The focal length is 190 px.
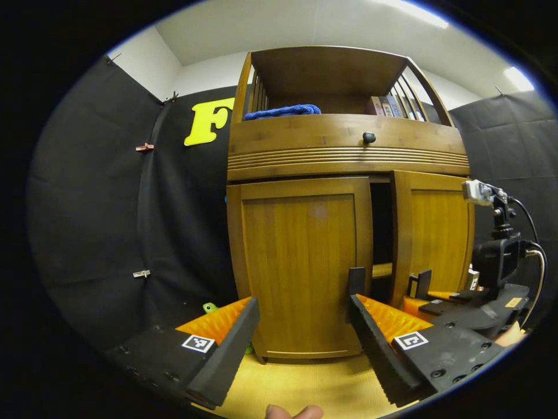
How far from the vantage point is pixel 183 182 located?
2.785 ft

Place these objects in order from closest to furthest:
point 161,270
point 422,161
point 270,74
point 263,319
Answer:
1. point 422,161
2. point 263,319
3. point 270,74
4. point 161,270

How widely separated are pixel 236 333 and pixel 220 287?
881 millimetres

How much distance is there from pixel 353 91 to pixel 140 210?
4.144ft

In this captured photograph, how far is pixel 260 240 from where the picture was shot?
1.184ft

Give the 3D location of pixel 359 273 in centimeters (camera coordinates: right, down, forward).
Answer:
(14.4, 13.3, 29.8)

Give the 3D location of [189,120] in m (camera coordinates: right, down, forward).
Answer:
(-0.530, -0.577, 0.869)

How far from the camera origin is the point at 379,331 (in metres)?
0.070

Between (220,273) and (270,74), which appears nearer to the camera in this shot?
(270,74)

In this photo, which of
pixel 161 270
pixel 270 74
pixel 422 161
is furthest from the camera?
pixel 161 270

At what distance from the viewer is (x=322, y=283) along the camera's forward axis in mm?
340

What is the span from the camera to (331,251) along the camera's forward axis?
1.107 ft

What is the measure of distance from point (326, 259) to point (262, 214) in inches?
6.29

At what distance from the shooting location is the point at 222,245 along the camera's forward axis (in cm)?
83.5

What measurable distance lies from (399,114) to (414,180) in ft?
1.633

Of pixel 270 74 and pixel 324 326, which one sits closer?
pixel 324 326

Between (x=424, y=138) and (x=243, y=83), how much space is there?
509mm

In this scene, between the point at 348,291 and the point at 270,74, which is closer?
the point at 348,291

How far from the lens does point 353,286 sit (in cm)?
29.7

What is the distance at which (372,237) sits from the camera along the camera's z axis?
32.1cm

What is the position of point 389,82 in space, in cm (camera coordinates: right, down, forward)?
(47.0, -66.8, 53.8)

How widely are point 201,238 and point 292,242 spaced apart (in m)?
0.639

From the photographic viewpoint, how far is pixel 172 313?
793mm
